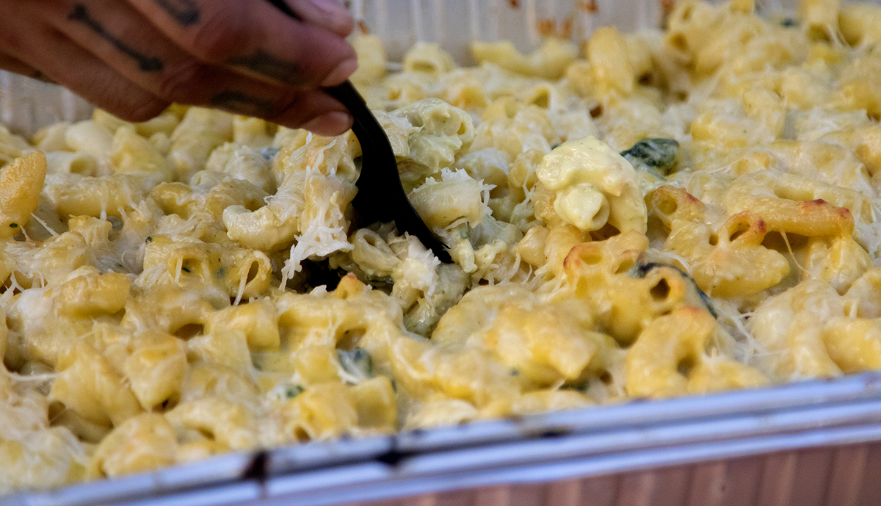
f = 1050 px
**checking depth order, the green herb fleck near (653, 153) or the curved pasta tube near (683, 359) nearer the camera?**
The curved pasta tube.

